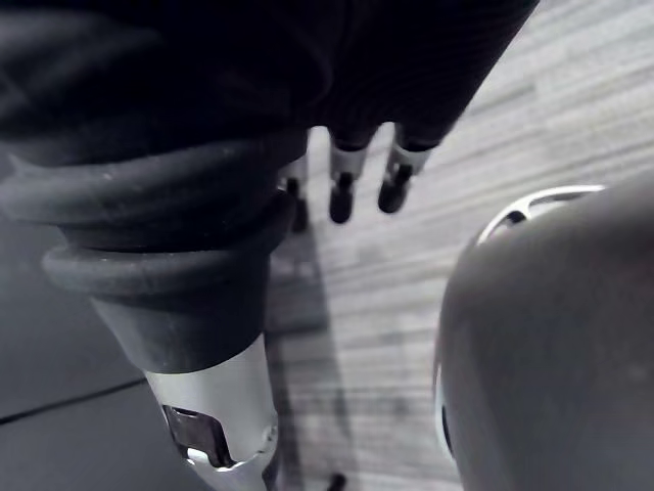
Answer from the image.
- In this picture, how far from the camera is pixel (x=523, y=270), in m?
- The camera is 0.153 m from pixel (x=523, y=270).
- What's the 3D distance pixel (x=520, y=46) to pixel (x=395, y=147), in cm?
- approx 55.2 cm
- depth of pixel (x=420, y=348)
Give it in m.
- I'd estimate 0.565 m.
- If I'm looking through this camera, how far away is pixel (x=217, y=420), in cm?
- About 8.2 cm from the camera.
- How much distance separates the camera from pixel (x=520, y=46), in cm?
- Looks like 49.0 cm.
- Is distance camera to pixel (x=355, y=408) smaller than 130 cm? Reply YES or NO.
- YES.
